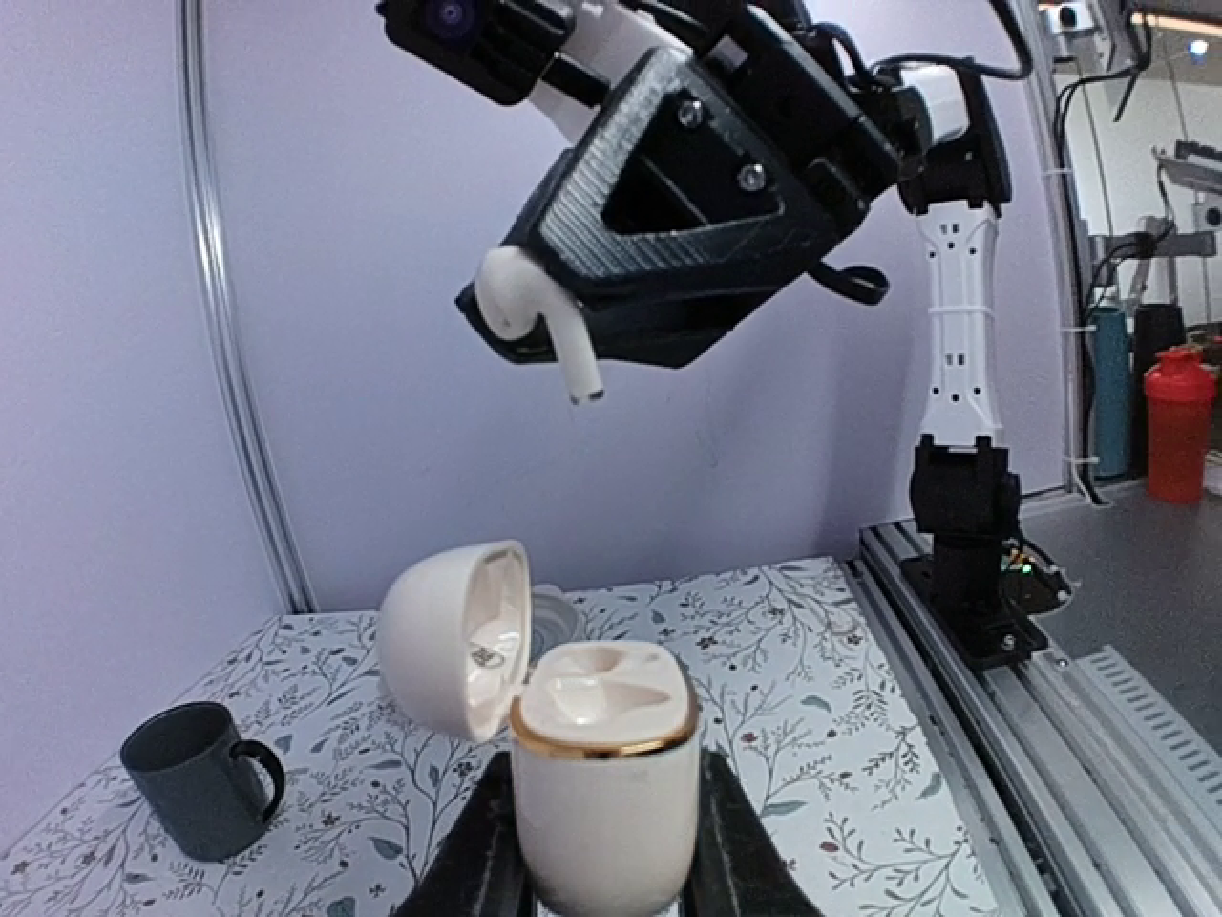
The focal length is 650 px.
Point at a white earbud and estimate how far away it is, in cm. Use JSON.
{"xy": [522, 302], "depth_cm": 10.8}
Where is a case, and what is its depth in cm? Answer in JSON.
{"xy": [602, 786], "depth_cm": 6.1}
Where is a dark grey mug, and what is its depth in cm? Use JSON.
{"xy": [203, 778], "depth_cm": 32.5}
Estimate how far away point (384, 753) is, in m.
0.456
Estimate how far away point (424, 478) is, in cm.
75.9
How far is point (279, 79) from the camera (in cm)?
66.4
